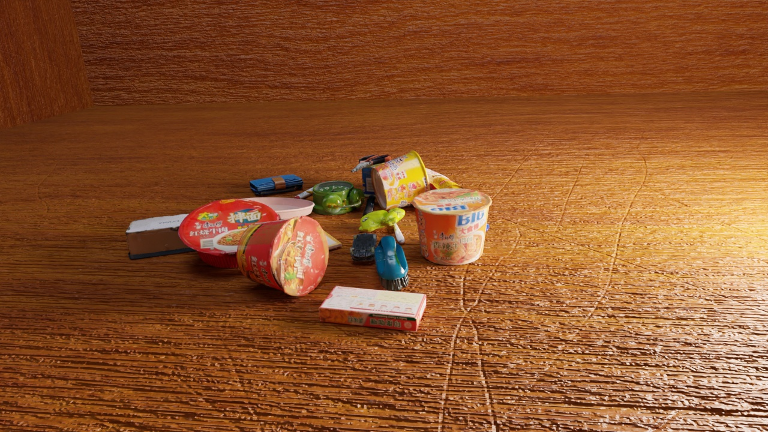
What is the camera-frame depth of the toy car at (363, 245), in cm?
108.8
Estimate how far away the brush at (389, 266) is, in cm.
98.6
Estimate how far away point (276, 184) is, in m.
1.520
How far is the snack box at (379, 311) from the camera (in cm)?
86.9
